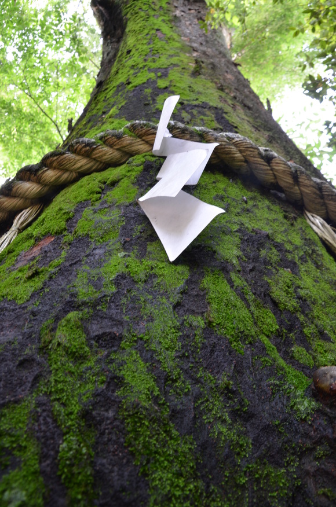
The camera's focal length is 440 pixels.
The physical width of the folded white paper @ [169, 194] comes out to 0.4 ft.
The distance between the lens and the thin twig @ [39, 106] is 8.5 ft.
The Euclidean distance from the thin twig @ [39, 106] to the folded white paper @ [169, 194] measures 7.4 ft.
